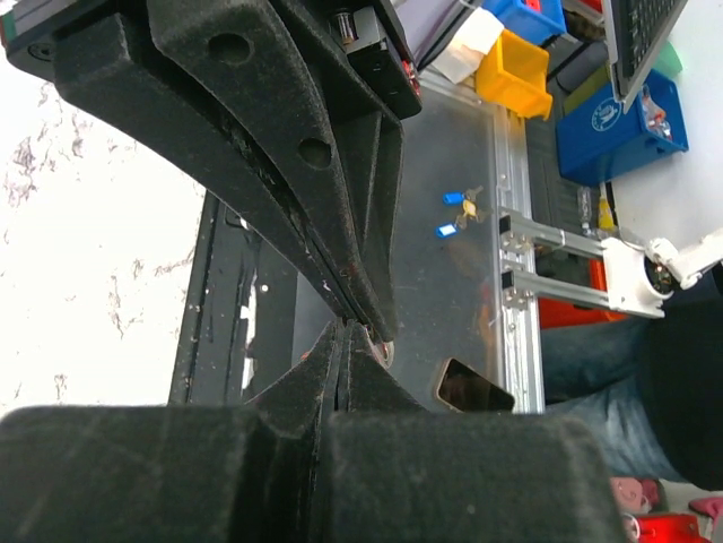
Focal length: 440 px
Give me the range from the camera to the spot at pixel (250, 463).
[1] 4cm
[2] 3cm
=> 1
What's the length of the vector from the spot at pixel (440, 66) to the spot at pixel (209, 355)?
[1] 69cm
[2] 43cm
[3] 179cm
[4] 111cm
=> 1
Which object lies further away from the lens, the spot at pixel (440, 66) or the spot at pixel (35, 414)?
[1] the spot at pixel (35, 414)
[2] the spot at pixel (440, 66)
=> 2
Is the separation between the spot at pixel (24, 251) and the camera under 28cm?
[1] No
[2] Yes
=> 1
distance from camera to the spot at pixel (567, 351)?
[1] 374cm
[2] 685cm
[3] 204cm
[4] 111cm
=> 4
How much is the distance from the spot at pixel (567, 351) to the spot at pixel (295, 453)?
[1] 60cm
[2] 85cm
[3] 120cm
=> 3
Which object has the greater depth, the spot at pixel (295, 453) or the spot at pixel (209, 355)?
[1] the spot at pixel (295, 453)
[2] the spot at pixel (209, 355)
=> 2
